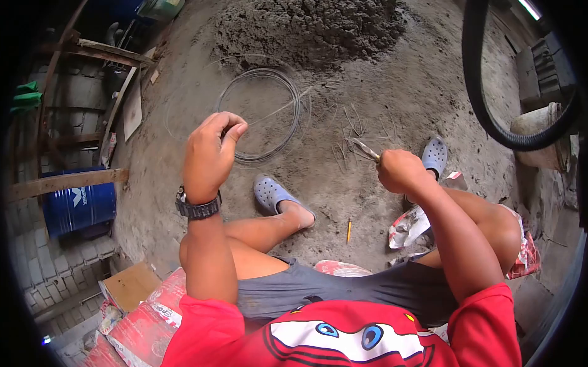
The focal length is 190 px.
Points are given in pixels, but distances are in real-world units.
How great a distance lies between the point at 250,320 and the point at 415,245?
707 mm

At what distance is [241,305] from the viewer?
0.353 metres

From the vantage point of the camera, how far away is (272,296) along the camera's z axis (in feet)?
1.206

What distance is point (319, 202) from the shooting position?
0.767 meters

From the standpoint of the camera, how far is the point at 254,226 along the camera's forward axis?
1.615 feet

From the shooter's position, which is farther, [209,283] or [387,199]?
[387,199]

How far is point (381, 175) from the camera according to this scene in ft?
1.104

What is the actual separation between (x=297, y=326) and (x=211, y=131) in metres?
0.312

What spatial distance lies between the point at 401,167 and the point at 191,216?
0.345 m

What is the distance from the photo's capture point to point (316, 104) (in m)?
0.720

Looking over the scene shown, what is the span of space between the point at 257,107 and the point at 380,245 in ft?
2.585

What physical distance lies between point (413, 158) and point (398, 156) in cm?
2.8

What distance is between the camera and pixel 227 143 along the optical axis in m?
0.273

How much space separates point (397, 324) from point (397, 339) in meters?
0.036

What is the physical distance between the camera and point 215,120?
24.8cm

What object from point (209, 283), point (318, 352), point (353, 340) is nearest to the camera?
point (318, 352)

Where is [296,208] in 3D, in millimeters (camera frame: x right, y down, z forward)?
(10, 93, 708)

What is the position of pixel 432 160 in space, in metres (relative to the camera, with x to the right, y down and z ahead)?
(0.509, -0.086, 0.574)

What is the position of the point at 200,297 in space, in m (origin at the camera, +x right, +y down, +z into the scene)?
(-0.164, 0.199, 0.266)

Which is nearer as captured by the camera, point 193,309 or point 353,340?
point 353,340

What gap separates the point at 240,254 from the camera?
388 mm

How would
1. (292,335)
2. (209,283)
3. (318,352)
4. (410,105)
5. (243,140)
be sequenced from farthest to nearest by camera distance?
(243,140) > (410,105) > (209,283) > (292,335) > (318,352)

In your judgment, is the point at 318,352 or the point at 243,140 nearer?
the point at 318,352
